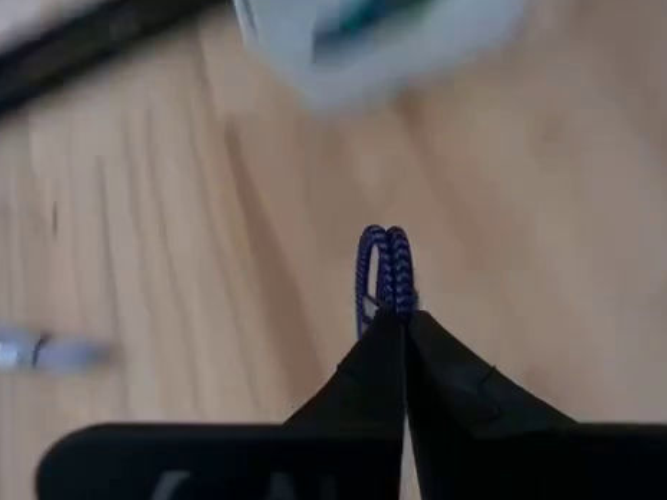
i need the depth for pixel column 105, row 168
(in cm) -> 41.1 centimeters
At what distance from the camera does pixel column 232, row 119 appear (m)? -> 0.385 meters
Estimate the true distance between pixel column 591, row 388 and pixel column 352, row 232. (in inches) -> 6.8 inches
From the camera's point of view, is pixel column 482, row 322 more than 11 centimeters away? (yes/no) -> yes
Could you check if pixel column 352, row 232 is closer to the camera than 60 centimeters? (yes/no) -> yes
